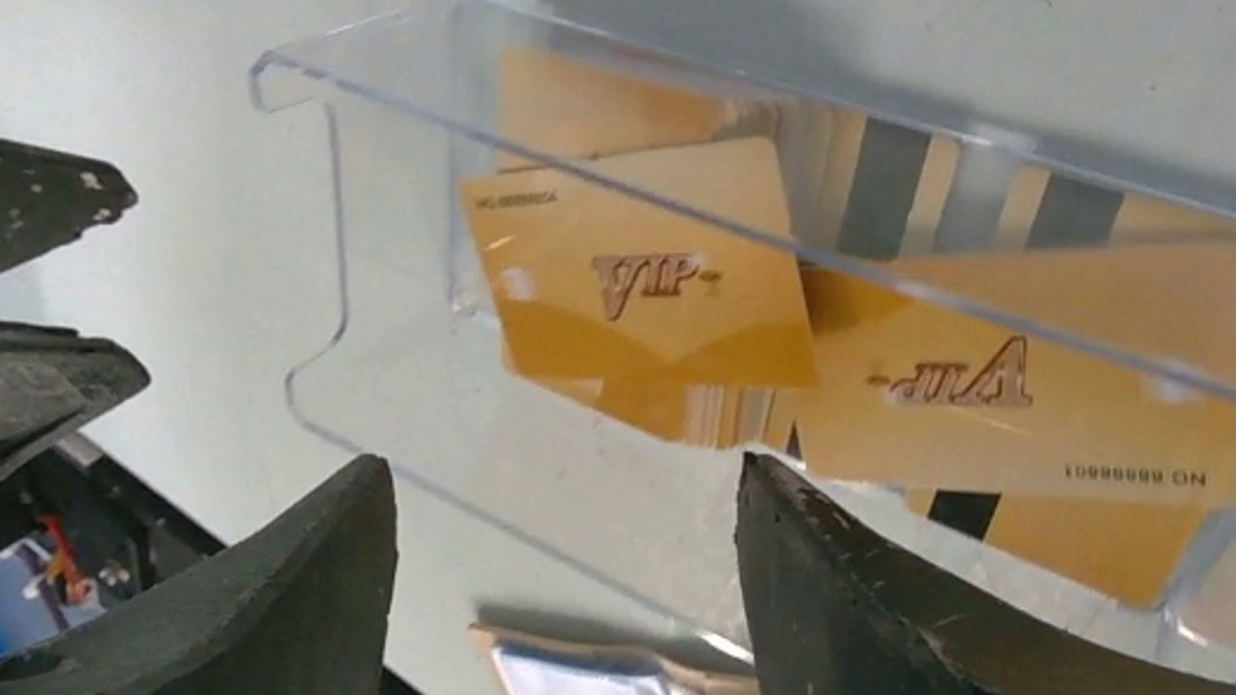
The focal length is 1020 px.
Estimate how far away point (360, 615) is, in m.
0.122
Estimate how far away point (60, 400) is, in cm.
19.5
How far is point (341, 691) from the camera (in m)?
0.113
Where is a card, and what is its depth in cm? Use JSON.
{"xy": [639, 291], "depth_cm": 23.0}
